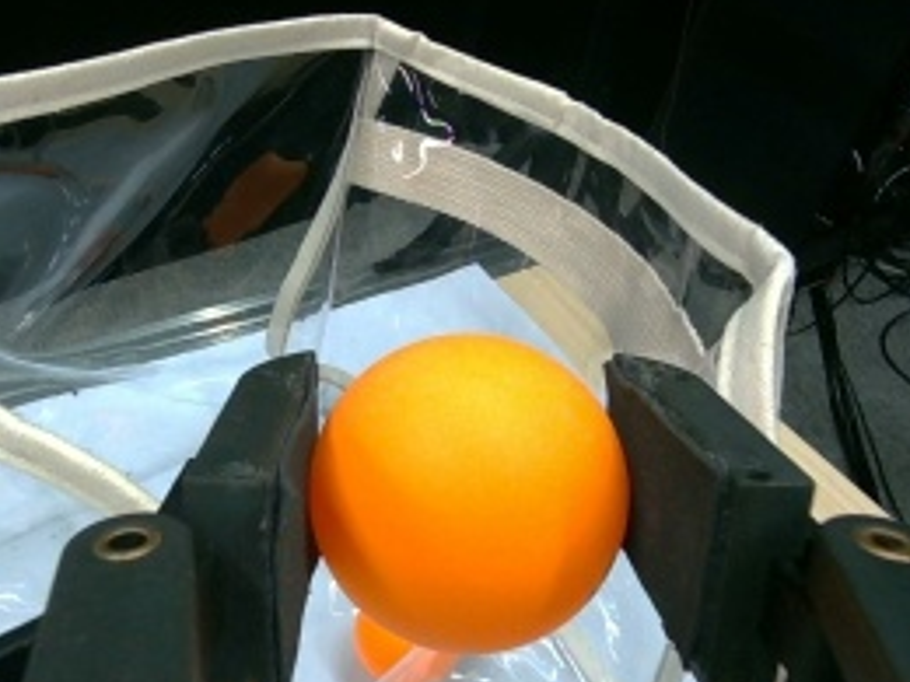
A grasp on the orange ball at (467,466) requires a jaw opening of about 3.8 cm.
